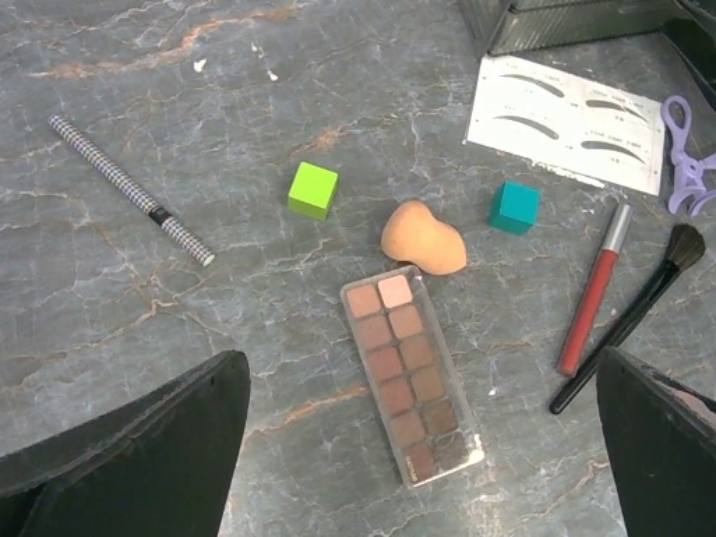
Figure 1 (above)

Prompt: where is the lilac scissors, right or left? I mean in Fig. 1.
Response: right

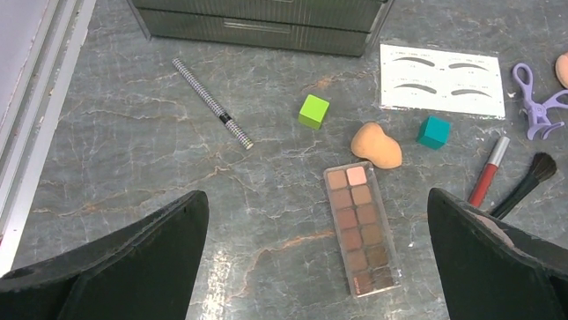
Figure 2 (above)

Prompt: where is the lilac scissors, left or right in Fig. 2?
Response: right

